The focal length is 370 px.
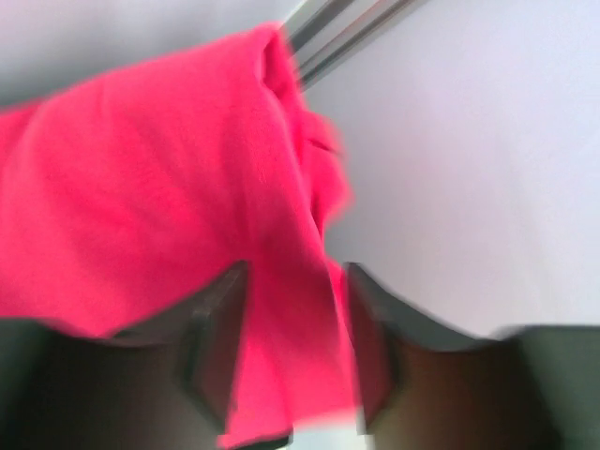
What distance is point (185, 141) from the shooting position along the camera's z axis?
0.141m

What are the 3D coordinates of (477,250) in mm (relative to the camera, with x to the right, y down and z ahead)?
(93, 14, 193)

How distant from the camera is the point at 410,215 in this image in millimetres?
218

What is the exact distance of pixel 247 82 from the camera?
0.134 meters

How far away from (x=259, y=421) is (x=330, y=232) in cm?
14.7

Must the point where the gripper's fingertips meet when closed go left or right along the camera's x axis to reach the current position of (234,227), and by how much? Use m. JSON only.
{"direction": "left", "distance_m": 0.024}

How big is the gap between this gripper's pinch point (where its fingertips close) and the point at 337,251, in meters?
0.124

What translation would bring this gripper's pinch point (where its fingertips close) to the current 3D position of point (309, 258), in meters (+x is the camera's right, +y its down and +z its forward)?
(0.006, -0.006, -0.013)

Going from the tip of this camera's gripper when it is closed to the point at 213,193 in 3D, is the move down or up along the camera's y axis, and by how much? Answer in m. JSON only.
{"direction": "up", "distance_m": 0.030}

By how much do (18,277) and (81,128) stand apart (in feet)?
0.219

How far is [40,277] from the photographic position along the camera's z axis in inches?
5.90

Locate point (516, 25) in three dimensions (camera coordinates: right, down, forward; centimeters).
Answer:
(9.3, -8.7, 15.8)

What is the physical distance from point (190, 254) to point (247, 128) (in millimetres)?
56

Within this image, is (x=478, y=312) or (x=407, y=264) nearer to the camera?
(x=478, y=312)

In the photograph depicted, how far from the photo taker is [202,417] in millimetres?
85

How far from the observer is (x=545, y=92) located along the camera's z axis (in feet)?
0.511

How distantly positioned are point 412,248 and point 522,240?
0.201 ft

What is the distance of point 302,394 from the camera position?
15.1 centimetres

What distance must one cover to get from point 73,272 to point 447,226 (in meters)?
0.183

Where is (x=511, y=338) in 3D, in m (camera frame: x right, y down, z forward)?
(0.022, 0.012, 0.039)

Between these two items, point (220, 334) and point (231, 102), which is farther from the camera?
point (231, 102)

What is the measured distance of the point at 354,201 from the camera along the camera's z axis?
248 mm

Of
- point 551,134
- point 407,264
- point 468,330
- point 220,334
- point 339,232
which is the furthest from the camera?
point 339,232

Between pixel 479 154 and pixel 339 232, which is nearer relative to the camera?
pixel 479 154

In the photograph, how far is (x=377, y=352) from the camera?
0.290 feet

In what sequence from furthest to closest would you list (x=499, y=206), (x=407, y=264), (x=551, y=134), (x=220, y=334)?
(x=407, y=264)
(x=499, y=206)
(x=551, y=134)
(x=220, y=334)

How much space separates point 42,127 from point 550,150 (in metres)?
0.213
